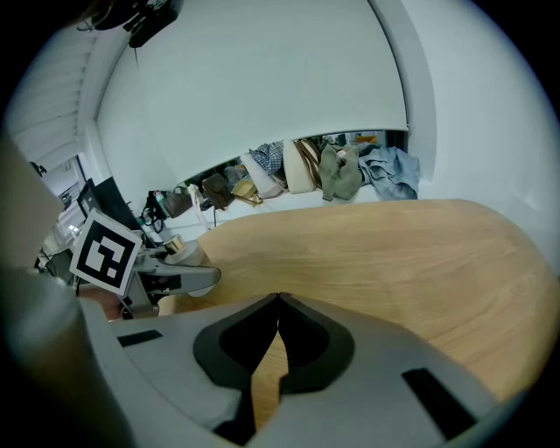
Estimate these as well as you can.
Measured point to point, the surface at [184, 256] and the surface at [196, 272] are 40 millimetres apart.
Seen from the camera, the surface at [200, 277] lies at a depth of 155 millimetres.
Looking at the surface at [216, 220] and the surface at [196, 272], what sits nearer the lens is the surface at [196, 272].
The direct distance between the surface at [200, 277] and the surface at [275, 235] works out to 164 millimetres.
